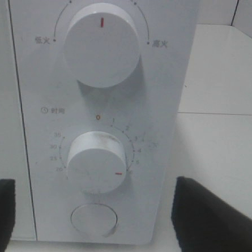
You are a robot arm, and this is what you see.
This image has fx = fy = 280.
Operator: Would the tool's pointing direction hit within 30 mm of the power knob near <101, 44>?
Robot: no
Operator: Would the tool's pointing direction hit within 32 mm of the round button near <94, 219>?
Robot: no
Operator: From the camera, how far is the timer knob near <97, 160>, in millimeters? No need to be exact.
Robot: 172
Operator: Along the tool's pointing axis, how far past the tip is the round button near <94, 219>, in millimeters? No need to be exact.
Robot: 81
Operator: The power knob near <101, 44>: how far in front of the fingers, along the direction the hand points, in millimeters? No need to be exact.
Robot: 39
